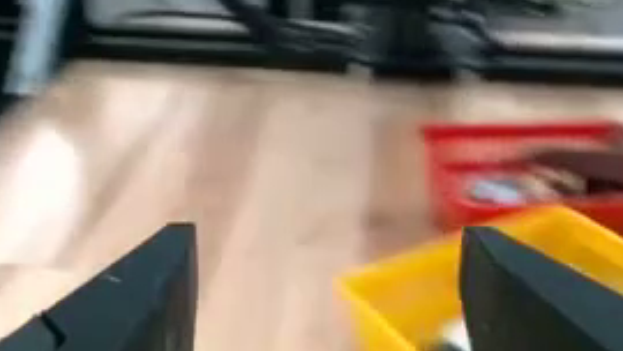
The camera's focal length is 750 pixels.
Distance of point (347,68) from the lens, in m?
About 0.777m.
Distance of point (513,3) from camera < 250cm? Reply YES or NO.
NO.
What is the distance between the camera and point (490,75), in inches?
About 30.2in.
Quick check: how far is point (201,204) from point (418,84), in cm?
About 31.6cm.
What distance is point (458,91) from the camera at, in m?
About 0.744m.
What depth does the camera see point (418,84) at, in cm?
About 76.0cm.
